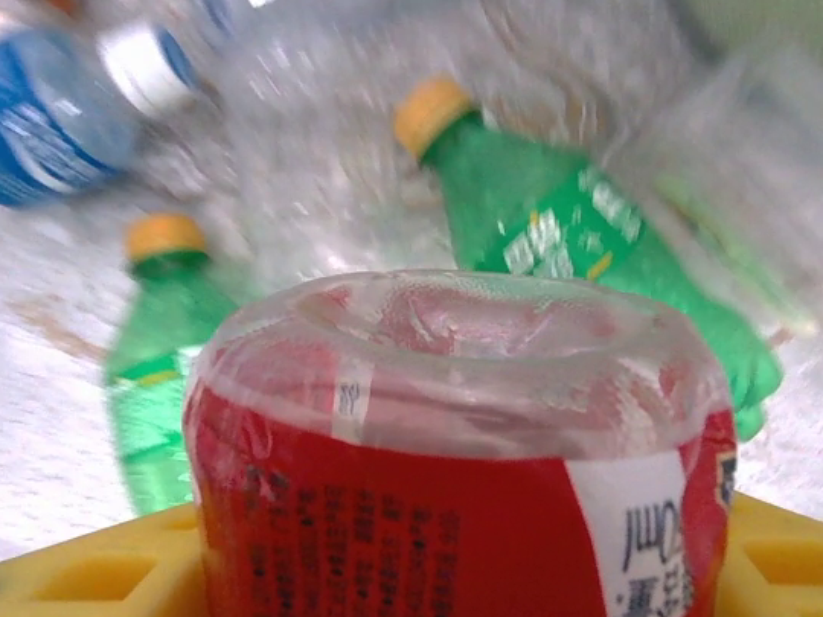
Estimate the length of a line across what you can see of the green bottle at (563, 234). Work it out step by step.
Real size ≈ 15.6 cm
Edge pixels: (395, 132), (781, 368)
Size in the image = sqrt((781 - 395)^2 + (368 - 132)^2) = 452 px
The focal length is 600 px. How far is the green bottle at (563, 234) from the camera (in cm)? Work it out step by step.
Distance = focal length * real size / size in the image = 600 * 15.6 / 452 = 20.7 cm
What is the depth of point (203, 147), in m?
0.27
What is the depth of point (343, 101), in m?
0.26
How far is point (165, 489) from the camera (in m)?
0.20
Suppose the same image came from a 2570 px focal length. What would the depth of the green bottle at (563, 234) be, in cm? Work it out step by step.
Distance = focal length * real size / size in the image = 2570 * 15.6 / 452 = 88.7 cm
